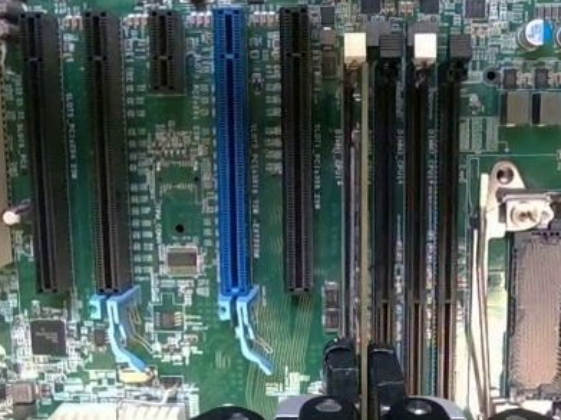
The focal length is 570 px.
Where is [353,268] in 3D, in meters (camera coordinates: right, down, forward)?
(0.025, 0.020, 0.188)

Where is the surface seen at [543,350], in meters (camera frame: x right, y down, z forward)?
(0.088, 0.047, 0.186)

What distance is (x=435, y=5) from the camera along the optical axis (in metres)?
0.18

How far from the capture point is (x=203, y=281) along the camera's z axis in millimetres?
193

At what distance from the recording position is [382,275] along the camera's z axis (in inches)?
7.33

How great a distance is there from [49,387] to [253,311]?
7.7 centimetres

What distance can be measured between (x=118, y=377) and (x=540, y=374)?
145mm

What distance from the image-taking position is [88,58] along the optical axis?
0.18 metres

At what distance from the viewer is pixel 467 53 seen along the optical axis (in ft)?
0.52

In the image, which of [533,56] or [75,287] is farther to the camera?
[75,287]

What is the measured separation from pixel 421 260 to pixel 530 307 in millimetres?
40

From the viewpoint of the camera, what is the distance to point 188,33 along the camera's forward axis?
18.3 cm

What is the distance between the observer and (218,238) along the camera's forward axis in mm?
191

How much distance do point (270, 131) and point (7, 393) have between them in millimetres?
130

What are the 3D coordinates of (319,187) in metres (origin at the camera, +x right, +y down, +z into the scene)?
(0.013, -0.008, 0.186)

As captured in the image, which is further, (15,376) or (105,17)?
(15,376)

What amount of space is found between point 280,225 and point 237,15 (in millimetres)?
68

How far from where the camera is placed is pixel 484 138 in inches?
7.09

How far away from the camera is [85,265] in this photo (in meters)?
0.20
